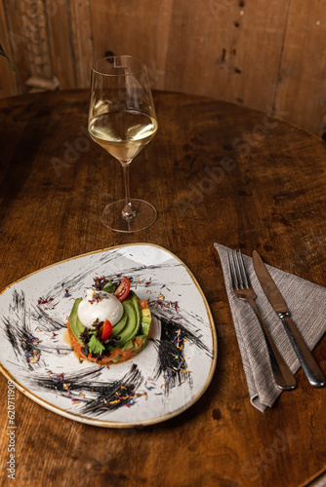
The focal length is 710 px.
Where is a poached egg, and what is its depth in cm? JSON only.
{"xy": [100, 308], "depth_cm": 73.0}
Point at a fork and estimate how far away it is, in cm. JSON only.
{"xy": [250, 298], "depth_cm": 81.6}
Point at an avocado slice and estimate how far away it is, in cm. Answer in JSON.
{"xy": [129, 325], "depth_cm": 74.3}
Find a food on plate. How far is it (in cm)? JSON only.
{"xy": [109, 322], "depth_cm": 72.4}
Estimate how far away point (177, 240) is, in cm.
91.2
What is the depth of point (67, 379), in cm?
72.4
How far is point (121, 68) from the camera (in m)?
0.893
